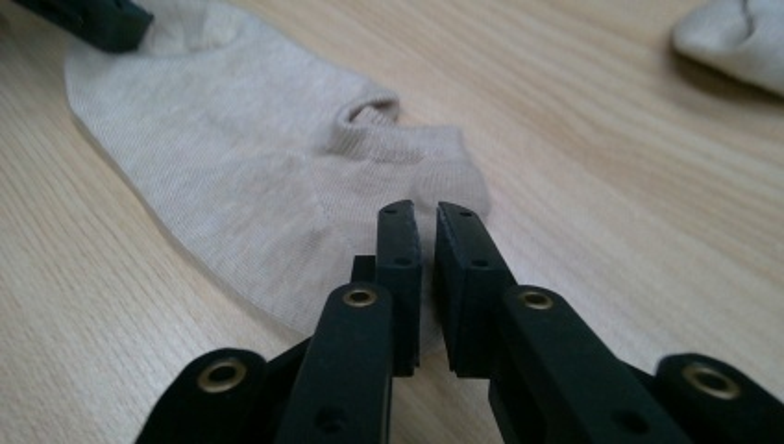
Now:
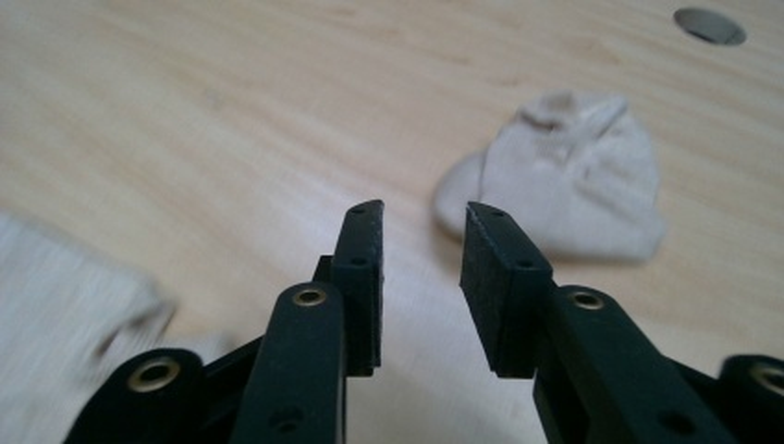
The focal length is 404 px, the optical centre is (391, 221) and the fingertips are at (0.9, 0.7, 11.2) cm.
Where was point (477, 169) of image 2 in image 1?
[737, 3]
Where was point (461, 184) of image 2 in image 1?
[717, 15]
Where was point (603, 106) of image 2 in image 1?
out of view
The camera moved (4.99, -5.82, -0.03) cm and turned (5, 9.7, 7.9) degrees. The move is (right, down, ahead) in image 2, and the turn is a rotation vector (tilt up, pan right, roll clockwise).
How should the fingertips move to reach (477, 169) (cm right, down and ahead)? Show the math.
Match in image 1: (737, 3)
Lens distortion: small
Corrected for the turn = (737, 3) rotated by (-5, -9.7, -7.9) degrees = (597, 33)
Shift in y = 33 - 169 = -136 px
Pixels from centre = 33 - 221 = -188 px
Depth = (focal length * move down - pixels from centre * move ahead) / shift = (404 * (-5.82) - (-188) * (-0.03)) / (-136) = (-2351.28 - 5.64) / (-136) = -2356.92 / (-136) = 17.3 cm
Right of the camera = (x - centre x) * depth / focal length = (477 - 391) * 17.3 / 404 = 3.7 cm
Down from the camera = (y - centre y) * depth / focal length = (169 - 221) * 17.3 / 404 = -2.2 cm
From the fingertips = (right, down, depth) - fingertips = (3.7, -2.2, 17.3) - (0.9, 0.7, 11.2) = (2.8, -2.9, 6.1) cm
Between the fingers? no
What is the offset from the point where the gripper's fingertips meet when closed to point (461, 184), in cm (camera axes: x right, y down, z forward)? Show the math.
Match in image 1: (717, 15)
Lens distortion: small
Corrected for the turn = (717, 15) rotated by (-5, -9.7, -7.9) degrees = (583, 44)
Shift in y = 44 - 184 = -140 px
Pixels from centre = 44 - 221 = -177 px
Depth = (focal length * move down - pixels from centre * move ahead) / shift = (404 * (-5.82) - (-177) * (-0.03)) / (-140) = (-2351.28 - 5.31) / (-140) = -2356.59 / (-140) = 16.8 cm
Right of the camera = (x - centre x) * depth / focal length = (461 - 391) * 16.8 / 404 = 2.9 cm
Down from the camera = (y - centre y) * depth / focal length = (184 - 221) * 16.8 / 404 = -1.5 cm
From the fingertips = (right, down, depth) - fingertips = (2.9, -1.5, 16.8) - (0.9, 0.7, 11.2) = (2.0, -2.2, 5.6) cm
Between the fingers? no
